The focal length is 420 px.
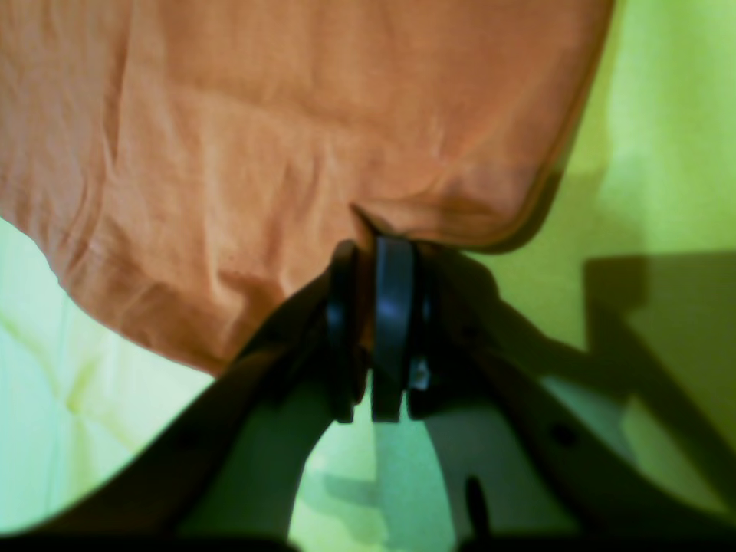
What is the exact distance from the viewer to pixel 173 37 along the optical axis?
0.162m

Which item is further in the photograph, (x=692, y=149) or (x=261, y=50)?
(x=261, y=50)

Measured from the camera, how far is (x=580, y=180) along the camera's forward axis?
9.9 cm

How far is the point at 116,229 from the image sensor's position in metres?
0.186

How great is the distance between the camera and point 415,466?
0.411 feet

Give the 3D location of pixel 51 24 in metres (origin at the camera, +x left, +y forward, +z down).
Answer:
(0.150, 0.198, -0.119)

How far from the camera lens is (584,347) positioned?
0.332 feet

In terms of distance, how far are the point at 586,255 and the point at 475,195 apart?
0.104 feet

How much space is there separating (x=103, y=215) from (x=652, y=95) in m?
0.207

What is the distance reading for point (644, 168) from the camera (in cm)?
9.2

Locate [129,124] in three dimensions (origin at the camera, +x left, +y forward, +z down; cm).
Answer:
(10.1, 17.8, -6.4)

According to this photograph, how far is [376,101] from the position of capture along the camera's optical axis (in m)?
0.128

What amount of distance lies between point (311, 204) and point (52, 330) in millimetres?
174

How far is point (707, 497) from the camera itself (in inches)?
3.58

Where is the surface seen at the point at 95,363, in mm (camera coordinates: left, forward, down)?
(133, 204, 43)

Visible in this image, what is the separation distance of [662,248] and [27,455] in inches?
12.82

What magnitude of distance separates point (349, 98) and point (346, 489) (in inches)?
5.05

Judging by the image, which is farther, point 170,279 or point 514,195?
point 170,279

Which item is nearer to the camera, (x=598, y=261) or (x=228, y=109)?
(x=598, y=261)

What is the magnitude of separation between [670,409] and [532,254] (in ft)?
0.154

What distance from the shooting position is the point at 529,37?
0.103 metres
